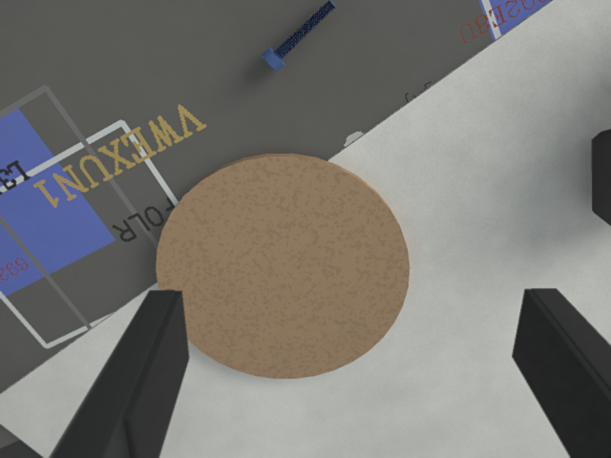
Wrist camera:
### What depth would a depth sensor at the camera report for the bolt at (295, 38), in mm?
172 mm

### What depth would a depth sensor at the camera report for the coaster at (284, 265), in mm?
206 mm

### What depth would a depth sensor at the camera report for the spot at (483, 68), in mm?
180 mm

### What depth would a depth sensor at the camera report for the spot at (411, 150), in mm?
191 mm

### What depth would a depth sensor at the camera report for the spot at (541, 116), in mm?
186 mm

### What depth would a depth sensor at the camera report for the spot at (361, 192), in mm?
194 mm

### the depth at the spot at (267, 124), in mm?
189 mm

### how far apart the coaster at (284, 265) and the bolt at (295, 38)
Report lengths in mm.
83 mm

